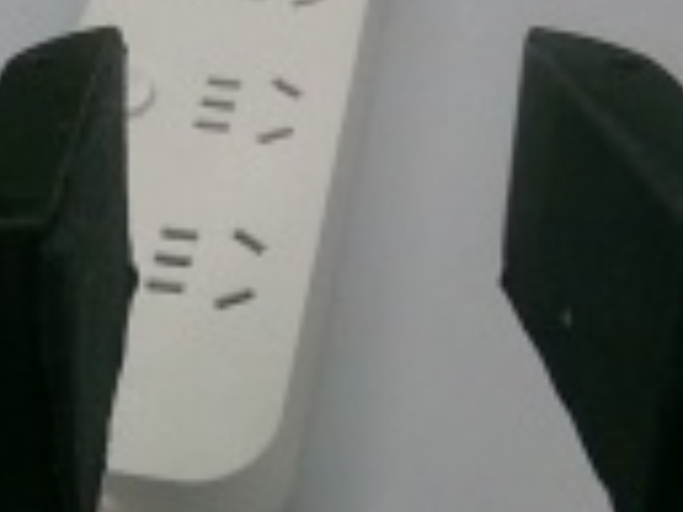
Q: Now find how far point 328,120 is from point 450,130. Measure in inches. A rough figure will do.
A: 2 in
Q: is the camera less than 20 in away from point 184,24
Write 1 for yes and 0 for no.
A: 1
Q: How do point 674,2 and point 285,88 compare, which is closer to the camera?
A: point 285,88
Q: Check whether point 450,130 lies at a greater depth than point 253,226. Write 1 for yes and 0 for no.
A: 1
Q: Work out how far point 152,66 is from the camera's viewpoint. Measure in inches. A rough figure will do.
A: 11 in
